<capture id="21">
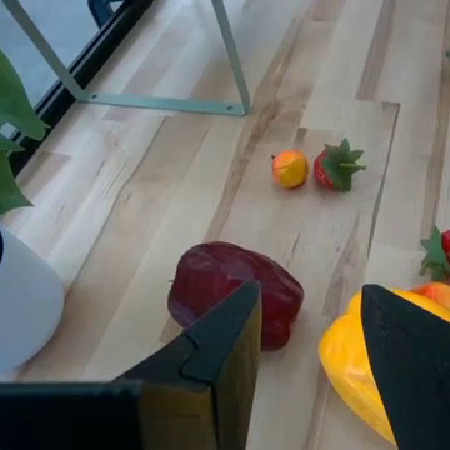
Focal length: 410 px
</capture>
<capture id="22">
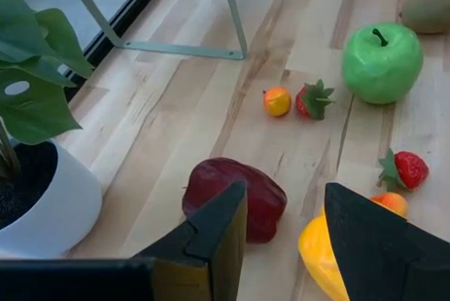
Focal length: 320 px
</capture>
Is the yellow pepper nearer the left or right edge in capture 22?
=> right
